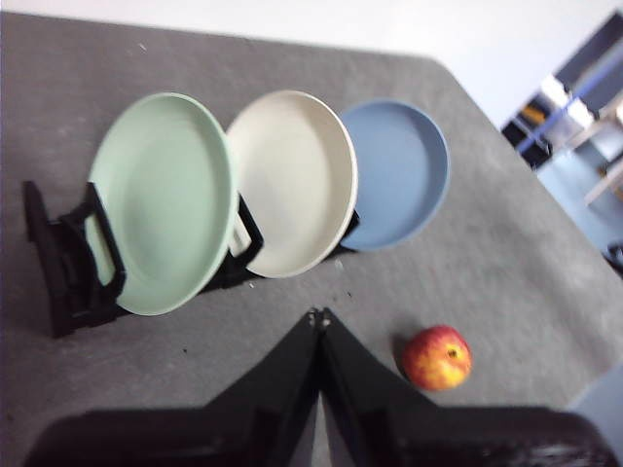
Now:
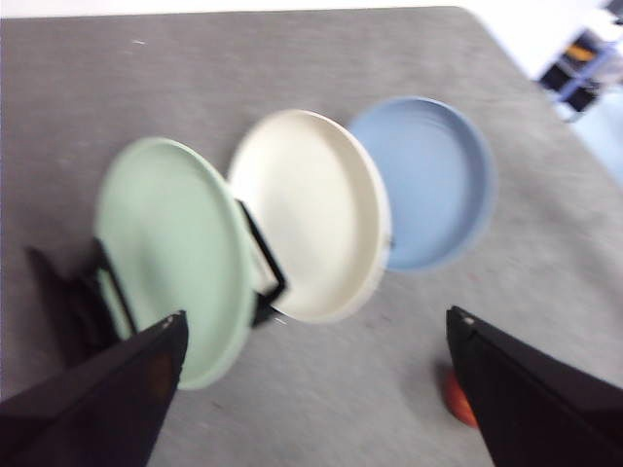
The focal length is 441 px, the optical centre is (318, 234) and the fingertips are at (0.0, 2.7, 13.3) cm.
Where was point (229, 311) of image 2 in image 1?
[206, 252]
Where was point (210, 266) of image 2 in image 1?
[196, 209]
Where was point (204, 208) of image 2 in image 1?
[198, 160]
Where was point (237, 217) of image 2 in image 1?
[229, 163]
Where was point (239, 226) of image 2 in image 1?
[230, 172]
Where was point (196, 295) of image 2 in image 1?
[179, 237]
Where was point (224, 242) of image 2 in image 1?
[212, 188]
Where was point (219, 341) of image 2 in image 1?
[193, 277]
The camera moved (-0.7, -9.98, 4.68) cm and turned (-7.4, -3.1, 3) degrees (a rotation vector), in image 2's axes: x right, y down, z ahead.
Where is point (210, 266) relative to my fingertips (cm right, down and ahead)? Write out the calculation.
Same point in image 1: (196, 209)
Lens distortion: small
With the camera's turn undone = (196, 209) rotated by (7.4, 3.1, -3) degrees = (217, 158)
Shift in y = 158 - 266 = -108 px
Pixels from centre = 158 - 234 = -76 px
Depth = (focal length * move down - pixels from centre * move ahead) / shift = (441 * (-9.98) - (-76) * 4.68) / (-108) = (-4401.18 - (-355.68)) / (-108) = -4045.5 / (-108) = 37.5 cm
Right of the camera = (x - centre x) * depth / focal length = (210 - 318) * 37.5 / 441 = -9.2 cm
Down from the camera = (y - centre y) * depth / focal length = (266 - 234) * 37.5 / 441 = 2.7 cm
From the fingertips = (right, down, depth) - fingertips = (-9.2, 2.7, 37.5) - (0.0, 2.7, 13.3) = (-9.2, 0.0, 24.2) cm
If I closed now, would that point be between the fingertips? no
